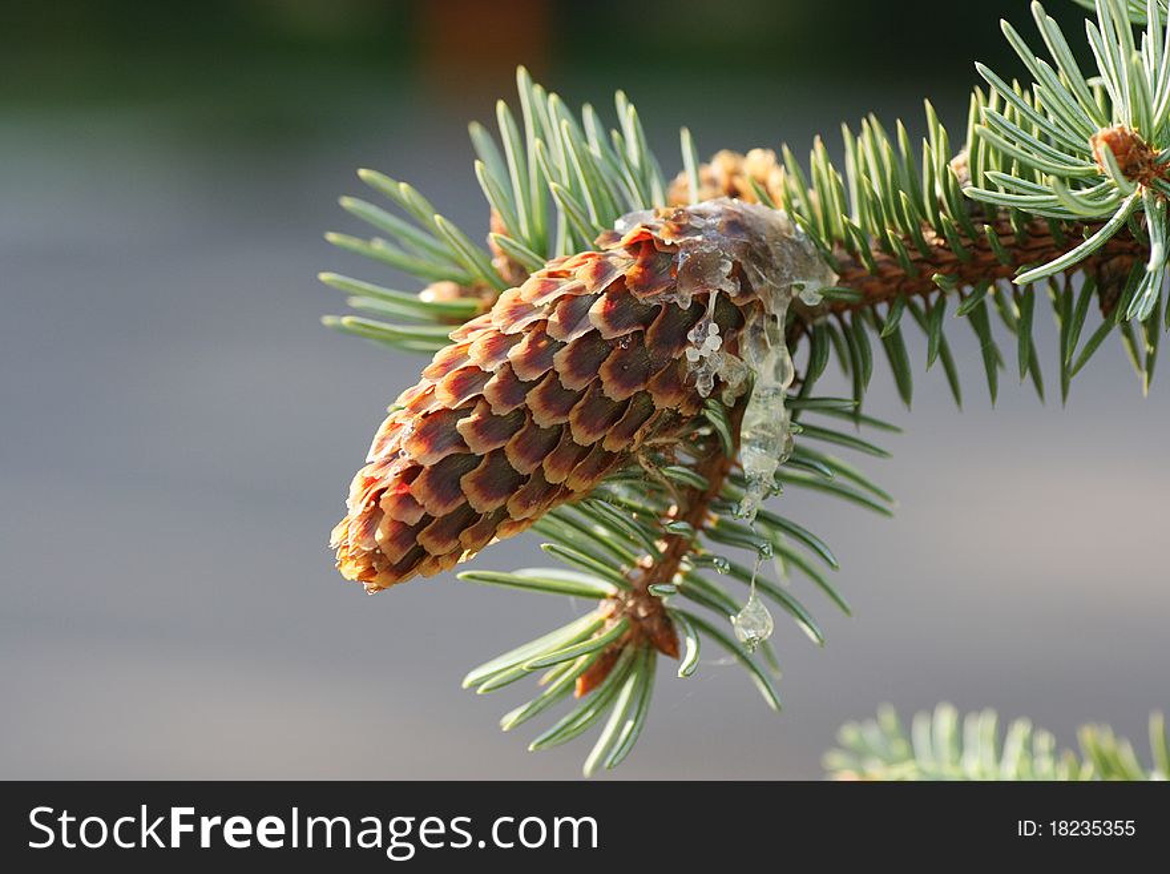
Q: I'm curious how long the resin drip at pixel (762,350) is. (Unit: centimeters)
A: 5.7 cm
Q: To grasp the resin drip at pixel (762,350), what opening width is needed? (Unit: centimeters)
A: 1.8 cm
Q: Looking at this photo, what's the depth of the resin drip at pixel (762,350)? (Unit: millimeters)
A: 252 mm
